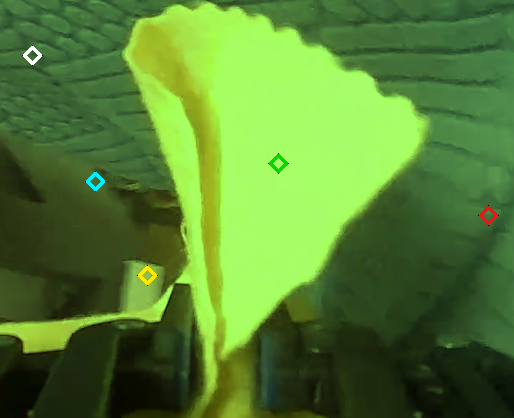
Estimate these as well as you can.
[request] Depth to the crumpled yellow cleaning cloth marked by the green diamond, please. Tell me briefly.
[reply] It's roughly 0.111 metres from the lens.
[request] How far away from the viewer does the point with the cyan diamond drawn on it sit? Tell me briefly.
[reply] The depth is 0.951 metres.
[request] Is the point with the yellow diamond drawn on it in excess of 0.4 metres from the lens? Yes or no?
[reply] Yes.
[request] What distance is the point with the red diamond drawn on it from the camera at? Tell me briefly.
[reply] Maybe 0.183 metres.
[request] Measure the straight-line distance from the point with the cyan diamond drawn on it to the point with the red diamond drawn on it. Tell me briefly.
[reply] Estimated: 0.840 metres.
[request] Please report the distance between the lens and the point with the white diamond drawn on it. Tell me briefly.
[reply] Roughly 0.252 metres.
